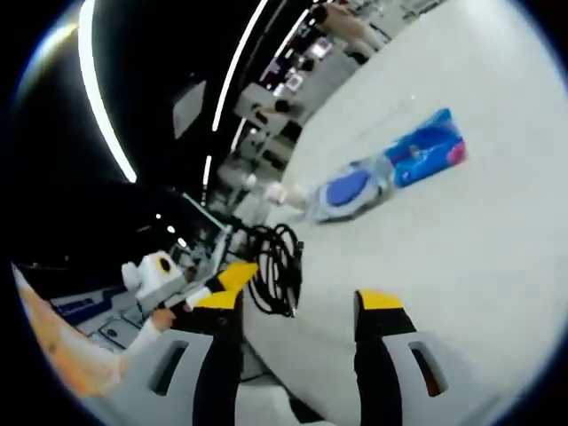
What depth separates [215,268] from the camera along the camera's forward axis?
2.243 feet

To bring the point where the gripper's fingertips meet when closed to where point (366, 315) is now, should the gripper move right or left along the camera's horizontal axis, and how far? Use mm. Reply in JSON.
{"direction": "right", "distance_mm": 23}

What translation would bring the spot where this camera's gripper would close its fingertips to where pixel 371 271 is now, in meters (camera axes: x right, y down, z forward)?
(0.094, 0.032, 0.105)

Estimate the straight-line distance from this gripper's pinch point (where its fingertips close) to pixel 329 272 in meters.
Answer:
0.198

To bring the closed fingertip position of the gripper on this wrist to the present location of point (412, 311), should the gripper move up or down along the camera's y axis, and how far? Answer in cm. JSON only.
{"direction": "down", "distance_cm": 5.5}

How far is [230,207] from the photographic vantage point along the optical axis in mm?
5036

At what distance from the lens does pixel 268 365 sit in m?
0.306

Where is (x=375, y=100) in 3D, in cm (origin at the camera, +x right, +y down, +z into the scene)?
(22.9, -30.1, 43.4)

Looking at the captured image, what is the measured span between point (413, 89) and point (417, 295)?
0.405 meters

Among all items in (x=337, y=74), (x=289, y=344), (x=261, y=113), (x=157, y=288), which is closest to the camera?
(x=157, y=288)

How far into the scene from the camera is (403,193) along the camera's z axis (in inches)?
9.48

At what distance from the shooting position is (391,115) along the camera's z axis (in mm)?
339

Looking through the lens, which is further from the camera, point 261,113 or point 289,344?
point 261,113

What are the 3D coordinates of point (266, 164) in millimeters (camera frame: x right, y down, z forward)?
(-716, -1107, 4750)

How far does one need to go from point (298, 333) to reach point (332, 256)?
159 mm

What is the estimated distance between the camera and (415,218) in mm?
204

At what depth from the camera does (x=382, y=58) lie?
1.709ft

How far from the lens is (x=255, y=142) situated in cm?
452.7

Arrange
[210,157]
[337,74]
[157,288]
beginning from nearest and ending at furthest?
[157,288] < [337,74] < [210,157]

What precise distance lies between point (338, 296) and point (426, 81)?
1.502 ft

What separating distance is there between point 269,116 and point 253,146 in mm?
1549

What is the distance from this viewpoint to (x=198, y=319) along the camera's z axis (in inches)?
2.60

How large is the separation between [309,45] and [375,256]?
351.4cm

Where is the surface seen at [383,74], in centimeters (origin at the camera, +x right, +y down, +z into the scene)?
(29.2, -43.6, 45.0)

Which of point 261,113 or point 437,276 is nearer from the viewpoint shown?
point 437,276

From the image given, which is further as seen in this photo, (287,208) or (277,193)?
(287,208)

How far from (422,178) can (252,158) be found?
489.2 cm
